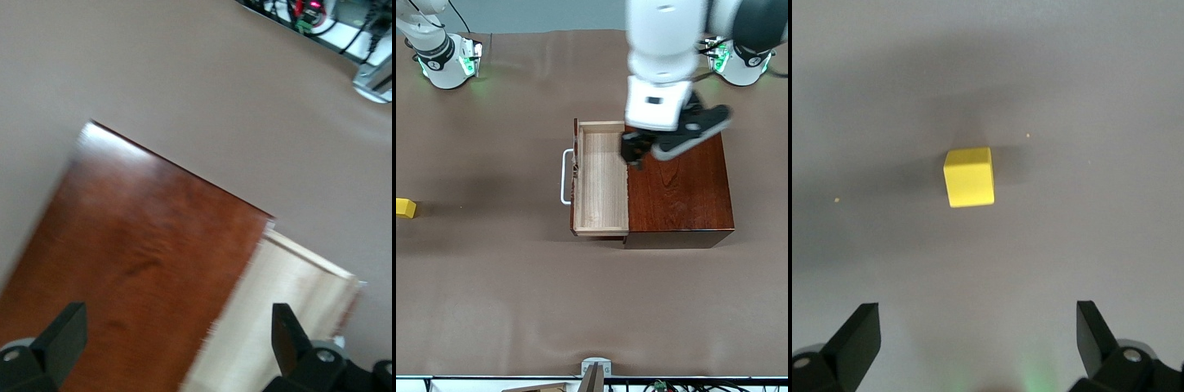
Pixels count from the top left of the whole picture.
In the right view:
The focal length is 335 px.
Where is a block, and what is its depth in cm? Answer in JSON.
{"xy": [970, 177], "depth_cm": 36.1}
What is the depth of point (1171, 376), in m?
0.101
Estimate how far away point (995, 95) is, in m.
0.368
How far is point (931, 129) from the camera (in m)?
0.385
